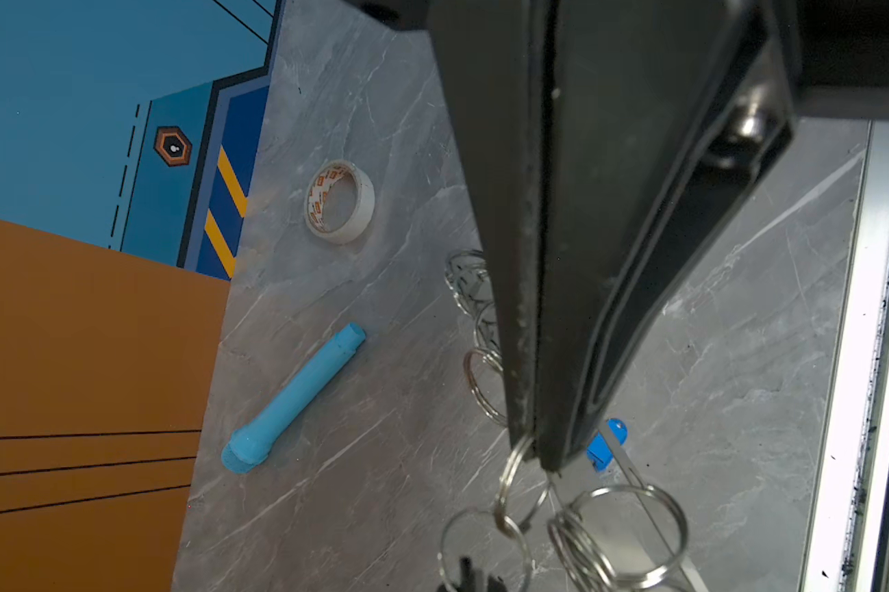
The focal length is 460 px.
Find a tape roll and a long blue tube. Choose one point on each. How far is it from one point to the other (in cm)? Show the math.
Tape roll: at (335, 170), depth ≈ 57.5 cm
Long blue tube: at (253, 441), depth ≈ 55.1 cm
Gap across the image ≈ 32.4 cm
Depth gap = 57.5 − 55.1 = 2.4 cm
Straight-line distance = √(gap across the image² + depth gap²) = √(32.4² + 2.4²) = 32.5 cm
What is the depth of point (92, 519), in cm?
55.3
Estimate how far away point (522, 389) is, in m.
0.09
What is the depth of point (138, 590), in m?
0.61
